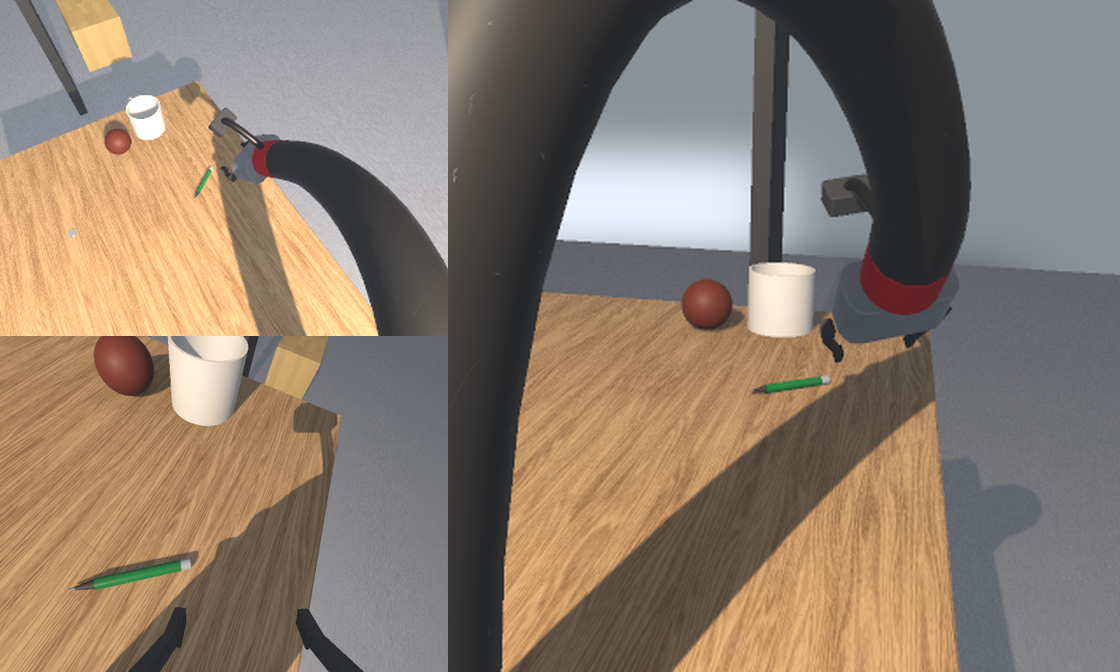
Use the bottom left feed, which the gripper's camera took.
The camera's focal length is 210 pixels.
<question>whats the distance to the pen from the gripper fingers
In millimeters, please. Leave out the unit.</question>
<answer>93</answer>
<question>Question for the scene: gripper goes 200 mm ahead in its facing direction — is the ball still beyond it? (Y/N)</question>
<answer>N</answer>
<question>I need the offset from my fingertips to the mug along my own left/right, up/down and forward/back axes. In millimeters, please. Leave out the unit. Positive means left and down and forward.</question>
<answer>(32, -166, 147)</answer>
